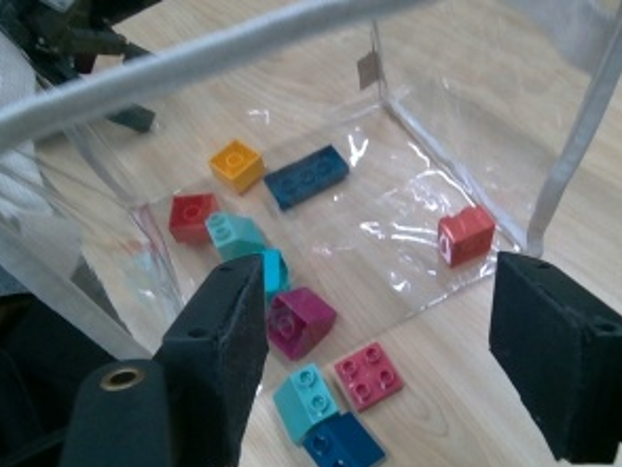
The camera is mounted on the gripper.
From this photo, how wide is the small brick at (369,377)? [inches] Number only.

1.2

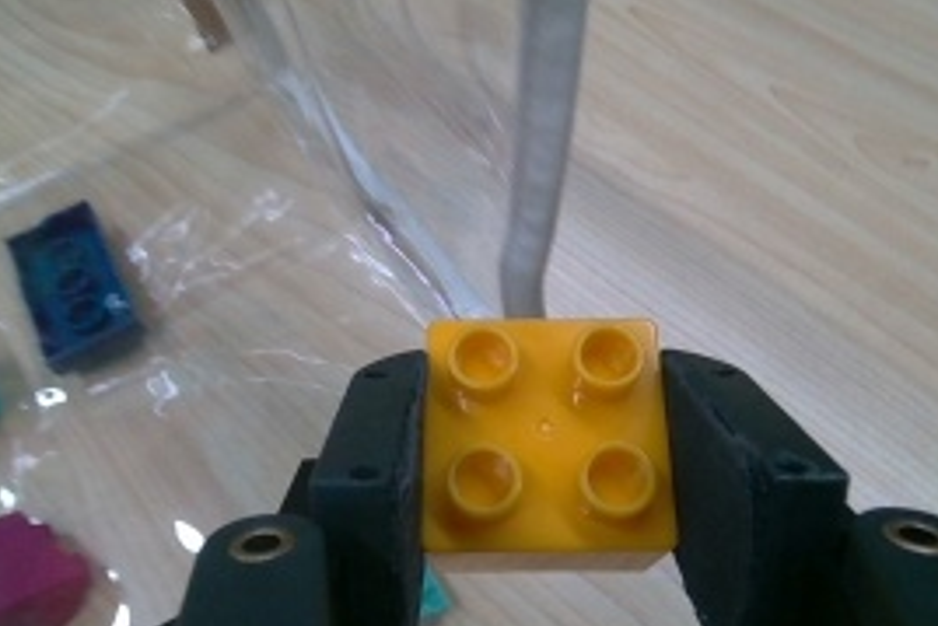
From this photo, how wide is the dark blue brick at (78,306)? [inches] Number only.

1.2

